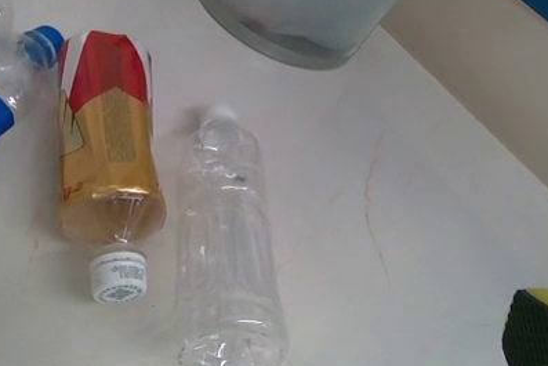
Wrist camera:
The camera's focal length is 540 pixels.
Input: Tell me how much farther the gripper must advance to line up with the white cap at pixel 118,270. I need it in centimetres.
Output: roughly 15.5 centimetres
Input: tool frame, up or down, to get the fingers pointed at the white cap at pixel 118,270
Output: down
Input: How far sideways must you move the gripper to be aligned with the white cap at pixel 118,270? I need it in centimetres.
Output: left 6.1 centimetres
